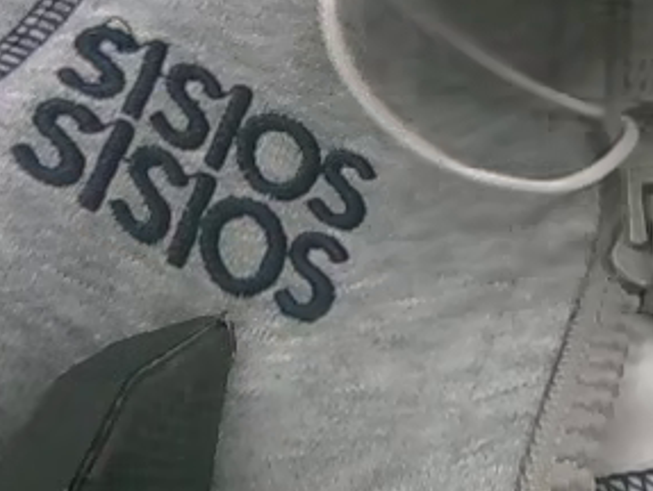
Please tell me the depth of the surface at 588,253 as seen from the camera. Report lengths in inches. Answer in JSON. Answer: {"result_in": 4.4}
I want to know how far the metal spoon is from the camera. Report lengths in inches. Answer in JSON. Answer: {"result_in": null}
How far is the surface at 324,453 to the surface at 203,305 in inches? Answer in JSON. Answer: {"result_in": 0.9}
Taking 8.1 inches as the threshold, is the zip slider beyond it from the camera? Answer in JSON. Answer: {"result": false}
